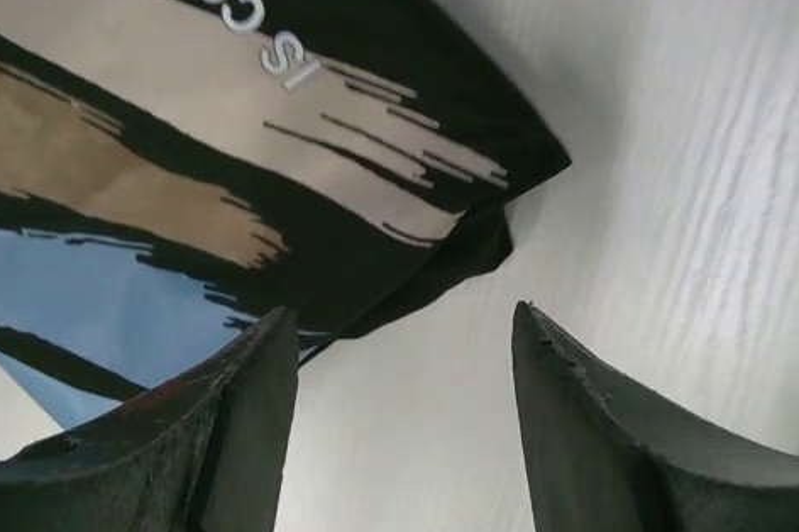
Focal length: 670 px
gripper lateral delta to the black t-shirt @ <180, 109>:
Left by 3 inches
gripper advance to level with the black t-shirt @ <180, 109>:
3 inches
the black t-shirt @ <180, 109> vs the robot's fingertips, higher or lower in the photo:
Higher
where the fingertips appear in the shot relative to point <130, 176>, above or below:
Below
